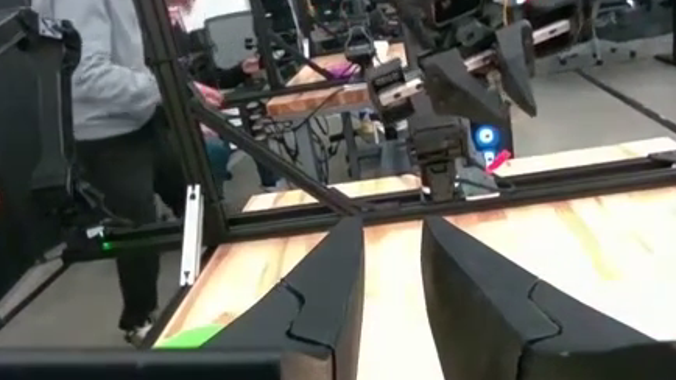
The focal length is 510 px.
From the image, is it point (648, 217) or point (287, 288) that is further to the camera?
point (648, 217)

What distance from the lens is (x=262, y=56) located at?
199.7 cm

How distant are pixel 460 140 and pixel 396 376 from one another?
1.167 ft

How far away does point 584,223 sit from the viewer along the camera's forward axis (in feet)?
2.172

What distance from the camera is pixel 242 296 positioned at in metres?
0.669

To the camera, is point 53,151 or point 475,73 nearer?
point 475,73

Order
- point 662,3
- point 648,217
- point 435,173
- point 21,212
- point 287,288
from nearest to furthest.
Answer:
point 287,288, point 648,217, point 435,173, point 21,212, point 662,3

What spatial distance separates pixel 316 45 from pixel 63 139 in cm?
177.5

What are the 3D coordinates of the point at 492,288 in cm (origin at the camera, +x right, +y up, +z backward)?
(2.3, -1.4, -7.4)

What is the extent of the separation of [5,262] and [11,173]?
46.2 cm

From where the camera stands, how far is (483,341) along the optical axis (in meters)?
0.074

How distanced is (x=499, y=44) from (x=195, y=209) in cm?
53.1

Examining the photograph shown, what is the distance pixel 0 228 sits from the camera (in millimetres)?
2601

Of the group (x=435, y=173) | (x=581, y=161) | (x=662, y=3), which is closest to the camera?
(x=435, y=173)

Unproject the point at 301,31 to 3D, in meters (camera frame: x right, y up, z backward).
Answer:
(-0.183, 0.801, -2.531)

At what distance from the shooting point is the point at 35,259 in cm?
279.5

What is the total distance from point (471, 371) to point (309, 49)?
2.413 meters

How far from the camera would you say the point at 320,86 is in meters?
1.800

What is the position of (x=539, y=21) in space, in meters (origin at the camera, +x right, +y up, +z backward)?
(0.166, 0.139, -0.404)

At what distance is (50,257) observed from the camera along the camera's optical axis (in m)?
2.886

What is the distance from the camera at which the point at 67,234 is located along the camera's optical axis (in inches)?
33.61

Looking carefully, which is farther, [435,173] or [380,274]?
[435,173]
